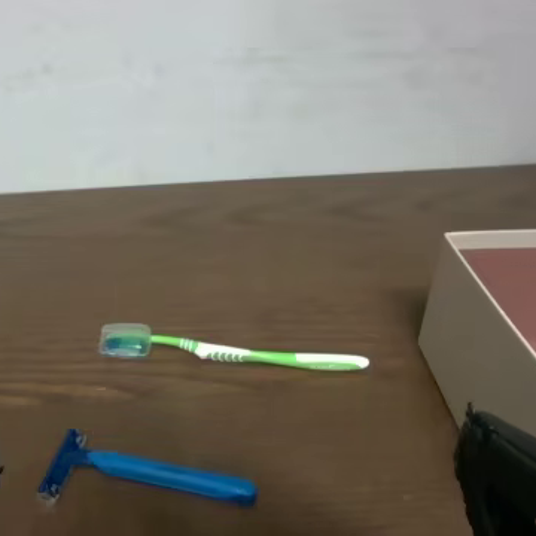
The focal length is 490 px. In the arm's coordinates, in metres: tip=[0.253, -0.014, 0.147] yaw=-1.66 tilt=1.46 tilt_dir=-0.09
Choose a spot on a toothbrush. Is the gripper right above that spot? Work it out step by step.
Toothbrush: pixel (128, 340)
Spot straight below the gripper: below the image
Offset right in the image: about -0.064 m
Offset up in the image: about 0.202 m
Image right, in the arm's axes = (cos(yaw), sin(yaw)) = (cos(-1.66), sin(-1.66)) = (-0.089, -0.996)
Image up, in the arm's axes = (-sin(yaw), cos(yaw)) = (0.996, -0.089)
Move = offset right * image right + offset up * image up = -0.064 * (-0.089, -0.996) + 0.202 * (0.996, -0.089) = (0.207, 0.046) m
Target = tip + move = (0.253, -0.014) + (0.207, 0.046) = (0.460, 0.032) m
Distance to move = sqrt(0.207^2 + 0.046^2) = 0.212 m
Lined up (within 0.02 m)? 0.212 >= 0.02, so no
